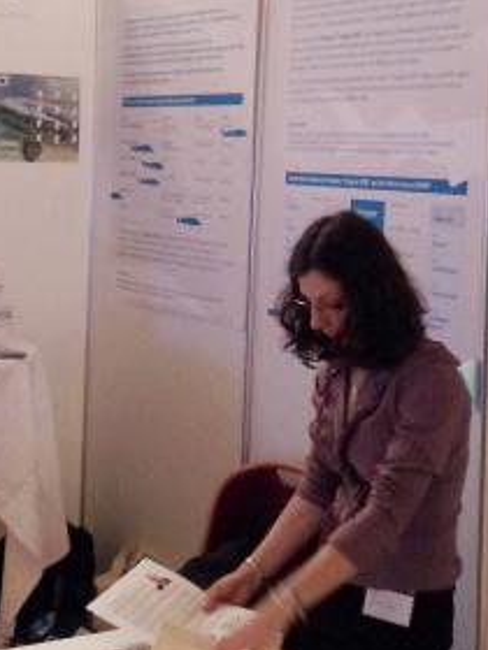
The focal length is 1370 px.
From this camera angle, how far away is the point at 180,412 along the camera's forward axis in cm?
430

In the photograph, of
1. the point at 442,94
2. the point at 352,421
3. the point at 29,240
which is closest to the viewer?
the point at 352,421

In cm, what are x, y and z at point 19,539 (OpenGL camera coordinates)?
(-65, -62, -400)

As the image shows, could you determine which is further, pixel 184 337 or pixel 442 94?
pixel 184 337

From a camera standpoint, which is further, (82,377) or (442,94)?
(82,377)

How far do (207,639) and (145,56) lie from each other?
98.8 inches

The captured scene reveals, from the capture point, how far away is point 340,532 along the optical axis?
94.5 inches

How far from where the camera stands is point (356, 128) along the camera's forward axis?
11.2ft

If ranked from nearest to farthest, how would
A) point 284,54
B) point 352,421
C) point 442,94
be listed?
point 352,421 → point 442,94 → point 284,54

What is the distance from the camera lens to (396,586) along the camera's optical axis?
2.55 metres

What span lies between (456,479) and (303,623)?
0.39 m

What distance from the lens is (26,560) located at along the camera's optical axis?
13.5 ft

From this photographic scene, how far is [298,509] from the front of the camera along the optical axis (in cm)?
267

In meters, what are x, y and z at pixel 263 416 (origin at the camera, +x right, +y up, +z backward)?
(0.05, -0.25, -3.88)

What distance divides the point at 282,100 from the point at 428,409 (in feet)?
4.84

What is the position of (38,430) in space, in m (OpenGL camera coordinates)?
(-0.60, -0.31, -4.02)

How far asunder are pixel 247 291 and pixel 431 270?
839mm

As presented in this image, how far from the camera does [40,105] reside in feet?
14.9

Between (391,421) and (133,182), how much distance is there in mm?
2166

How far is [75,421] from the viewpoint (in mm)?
4816

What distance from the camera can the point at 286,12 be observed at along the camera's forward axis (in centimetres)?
367

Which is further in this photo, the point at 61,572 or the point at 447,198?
the point at 61,572

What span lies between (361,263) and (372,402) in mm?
256
